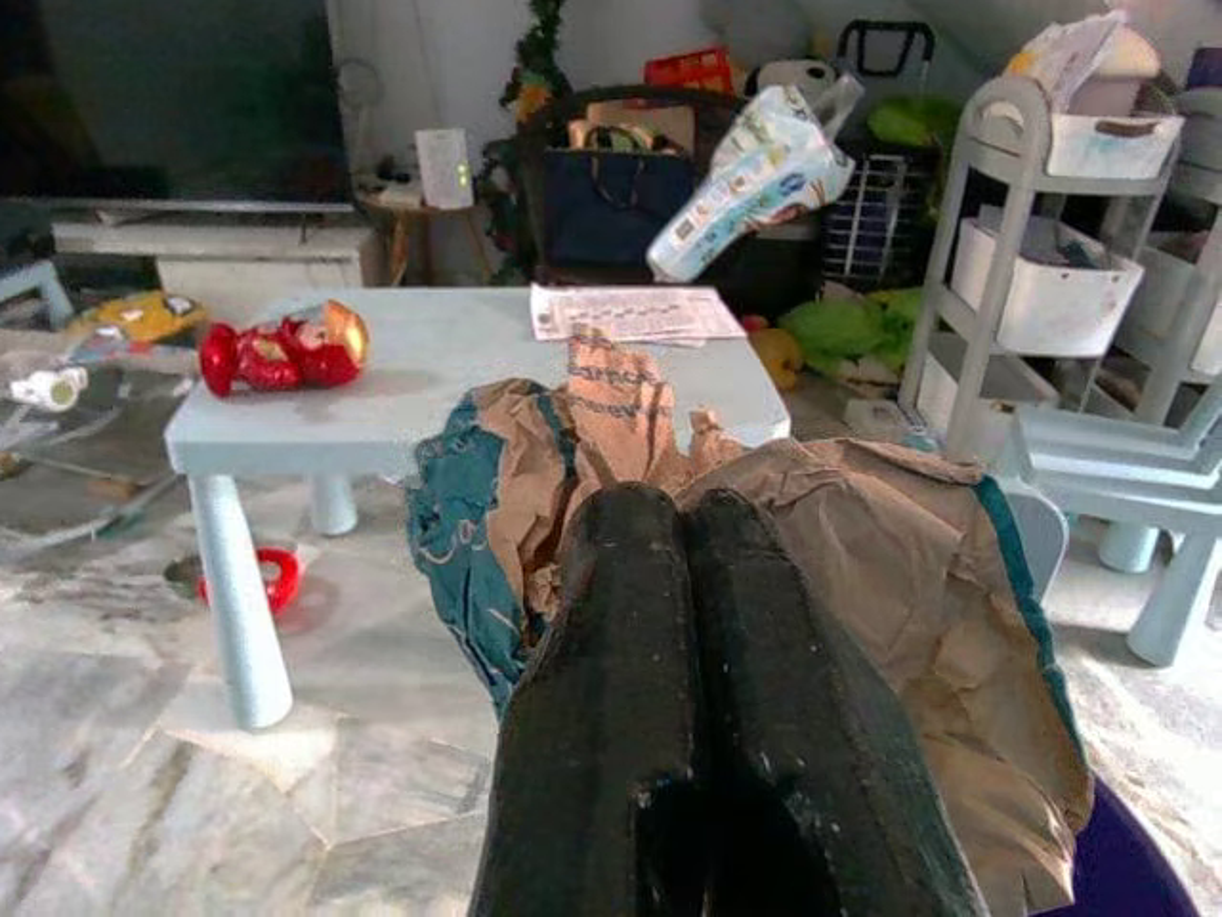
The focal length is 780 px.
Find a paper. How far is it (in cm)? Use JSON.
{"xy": [684, 316], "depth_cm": 119.2}
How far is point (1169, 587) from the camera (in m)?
1.20
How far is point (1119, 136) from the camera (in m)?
1.29
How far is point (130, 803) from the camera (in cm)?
96.6
